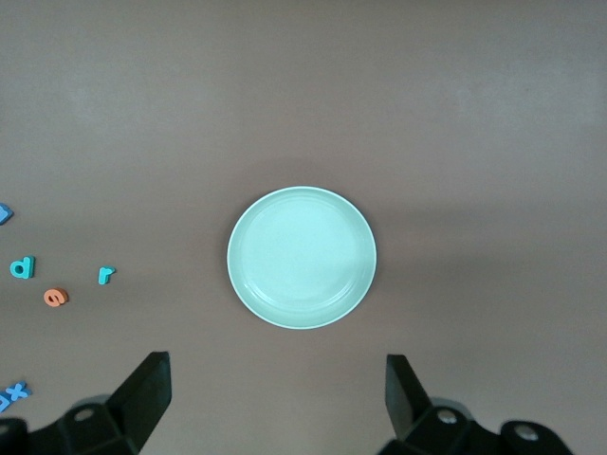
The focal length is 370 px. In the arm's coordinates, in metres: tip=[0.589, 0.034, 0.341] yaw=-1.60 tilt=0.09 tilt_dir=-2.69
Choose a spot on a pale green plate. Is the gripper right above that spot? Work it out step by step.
Pale green plate: pixel (302, 257)
Where the gripper would land: (285, 225)
Offset right in the picture ≈ 0.022 m
Offset up in the picture ≈ -0.044 m
Picture right, in the arm's axes = (cos(yaw), sin(yaw)) = (cos(-1.60), sin(-1.60)) = (-0.029, -1.000)
Picture up, in the arm's axes = (-sin(yaw), cos(yaw)) = (1.000, -0.029)
Move = offset right · picture right + offset up · picture up = 0.022 · (-0.029, -1.000) + (-0.044) · (1.000, -0.029) = (-0.045, -0.021) m
New position = tip + move = (0.589, 0.034) + (-0.045, -0.021) = (0.544, 0.013) m
Distance to move = √((-0.045)² + (-0.021)²) = 0.050 m
Lined up (within 0.02 m)? 0.050 ≥ 0.02, so no
